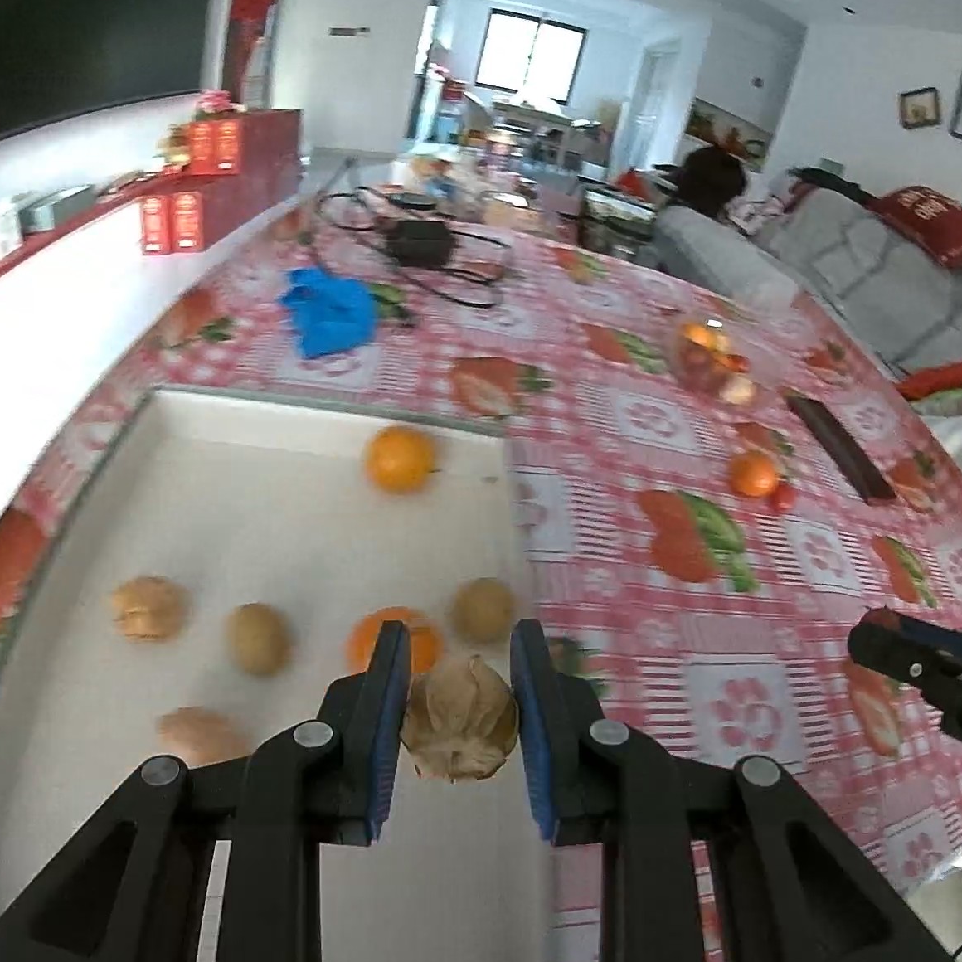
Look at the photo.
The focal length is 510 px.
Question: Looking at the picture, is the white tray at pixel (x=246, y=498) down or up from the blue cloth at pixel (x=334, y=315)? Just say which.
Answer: down

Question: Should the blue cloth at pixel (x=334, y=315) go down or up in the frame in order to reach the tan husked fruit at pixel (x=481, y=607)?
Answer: down

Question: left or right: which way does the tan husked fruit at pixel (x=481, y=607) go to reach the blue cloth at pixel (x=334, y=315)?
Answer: left

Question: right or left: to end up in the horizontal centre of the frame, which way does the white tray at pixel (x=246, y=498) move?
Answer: right

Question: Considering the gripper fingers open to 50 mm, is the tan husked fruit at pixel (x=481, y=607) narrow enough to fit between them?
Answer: yes

